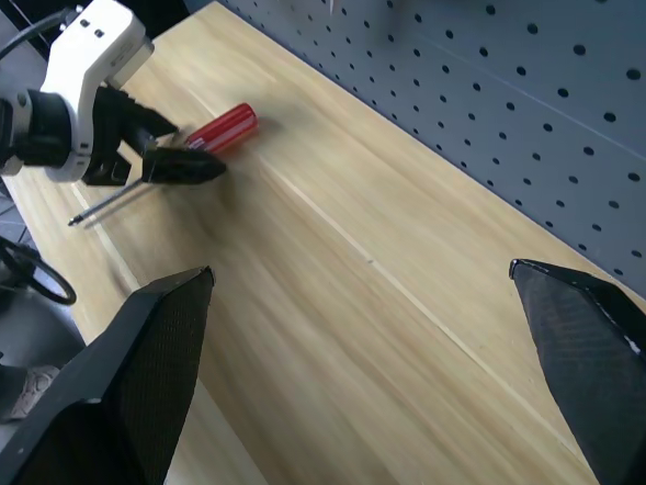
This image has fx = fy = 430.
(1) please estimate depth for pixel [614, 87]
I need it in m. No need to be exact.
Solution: 0.19 m
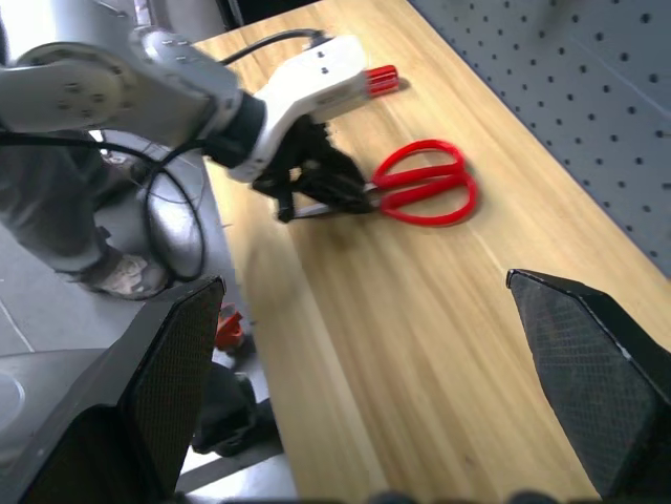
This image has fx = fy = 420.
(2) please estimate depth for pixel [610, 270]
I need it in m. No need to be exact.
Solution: 0.30 m
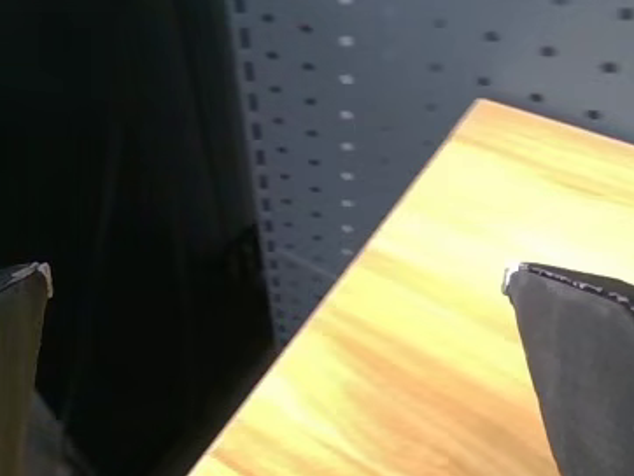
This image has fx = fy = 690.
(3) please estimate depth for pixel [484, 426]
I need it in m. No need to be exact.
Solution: 0.24 m
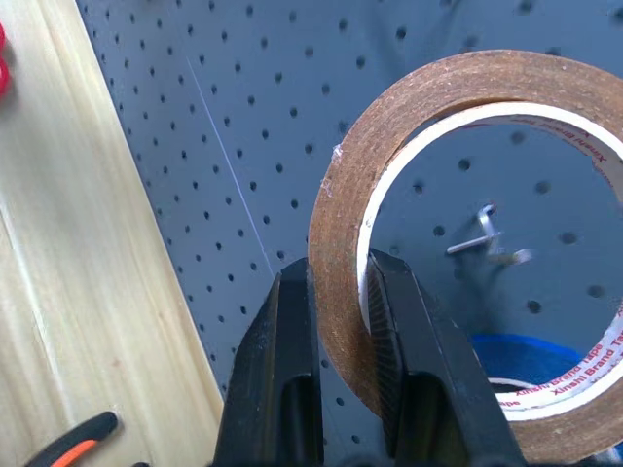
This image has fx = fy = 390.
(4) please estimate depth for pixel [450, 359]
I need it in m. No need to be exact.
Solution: 0.06 m
